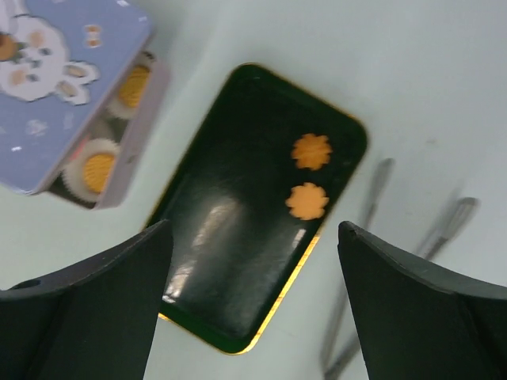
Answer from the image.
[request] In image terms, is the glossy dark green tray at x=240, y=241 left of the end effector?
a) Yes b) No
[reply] a
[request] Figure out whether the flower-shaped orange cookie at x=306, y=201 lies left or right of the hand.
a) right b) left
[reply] a
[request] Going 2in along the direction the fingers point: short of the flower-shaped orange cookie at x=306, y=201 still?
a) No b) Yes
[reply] b
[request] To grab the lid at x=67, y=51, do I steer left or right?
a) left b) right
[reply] a
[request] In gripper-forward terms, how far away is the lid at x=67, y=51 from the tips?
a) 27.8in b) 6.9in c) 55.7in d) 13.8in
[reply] b
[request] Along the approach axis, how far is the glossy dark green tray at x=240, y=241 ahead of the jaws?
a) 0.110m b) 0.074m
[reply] a
